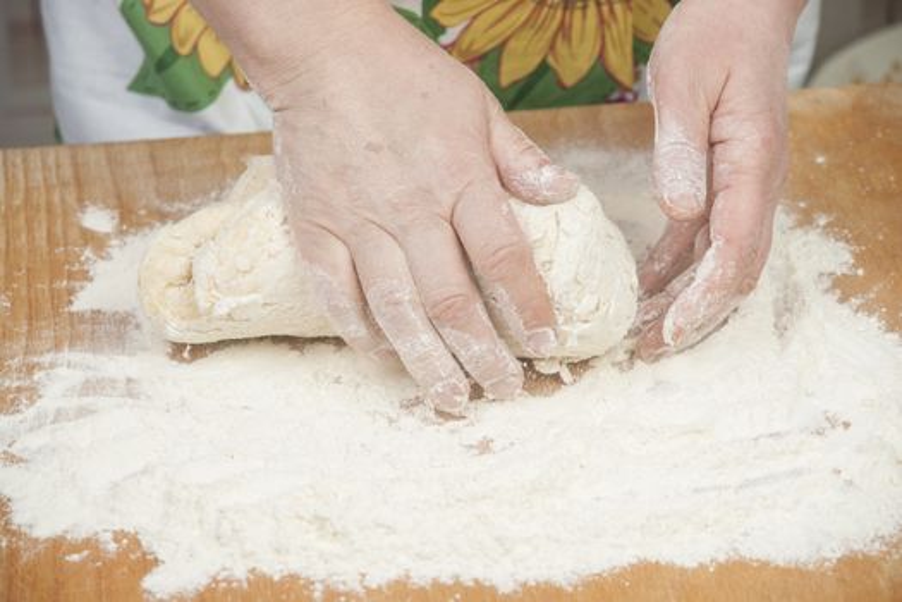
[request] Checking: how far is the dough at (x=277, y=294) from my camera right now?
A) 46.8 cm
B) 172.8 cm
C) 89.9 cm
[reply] C
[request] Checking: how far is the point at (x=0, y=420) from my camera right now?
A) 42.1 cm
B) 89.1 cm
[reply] B
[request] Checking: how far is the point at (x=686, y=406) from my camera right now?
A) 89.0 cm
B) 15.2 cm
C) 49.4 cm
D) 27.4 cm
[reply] A
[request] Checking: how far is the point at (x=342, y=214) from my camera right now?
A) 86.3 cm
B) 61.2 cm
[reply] A
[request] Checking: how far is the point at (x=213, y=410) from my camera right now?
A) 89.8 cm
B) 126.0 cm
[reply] A
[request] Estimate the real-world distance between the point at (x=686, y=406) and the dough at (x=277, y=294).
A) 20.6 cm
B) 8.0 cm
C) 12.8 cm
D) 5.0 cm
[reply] A
